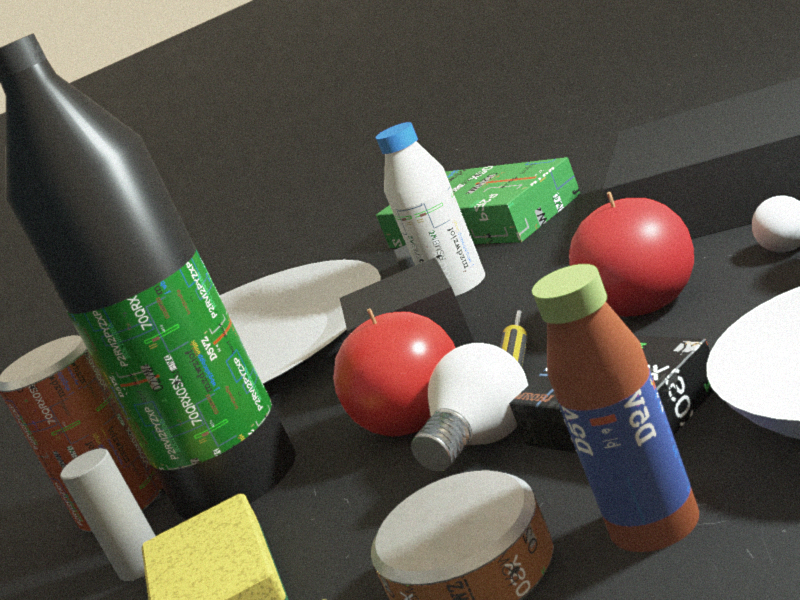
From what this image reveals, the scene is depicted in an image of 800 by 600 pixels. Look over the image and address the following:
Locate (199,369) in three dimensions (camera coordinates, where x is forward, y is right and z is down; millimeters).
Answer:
(691, -122, 42)

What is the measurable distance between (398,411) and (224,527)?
0.123m

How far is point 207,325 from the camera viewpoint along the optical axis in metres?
0.695

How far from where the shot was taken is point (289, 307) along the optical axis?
3.361 ft

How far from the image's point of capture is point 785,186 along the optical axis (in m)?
0.790

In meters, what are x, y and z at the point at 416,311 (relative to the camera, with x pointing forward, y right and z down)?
(0.777, 0.011, 0.008)

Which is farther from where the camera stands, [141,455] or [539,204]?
[539,204]

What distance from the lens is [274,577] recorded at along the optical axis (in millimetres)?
586

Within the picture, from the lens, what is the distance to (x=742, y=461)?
558 millimetres

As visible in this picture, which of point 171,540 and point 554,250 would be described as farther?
point 554,250

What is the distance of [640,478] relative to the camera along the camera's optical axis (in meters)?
0.508

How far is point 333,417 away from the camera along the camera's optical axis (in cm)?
78.8

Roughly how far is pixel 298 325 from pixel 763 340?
46.3 centimetres

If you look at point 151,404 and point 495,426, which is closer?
point 495,426

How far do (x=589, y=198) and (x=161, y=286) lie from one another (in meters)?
0.450

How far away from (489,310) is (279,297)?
0.863 ft

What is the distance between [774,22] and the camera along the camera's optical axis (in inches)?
50.49
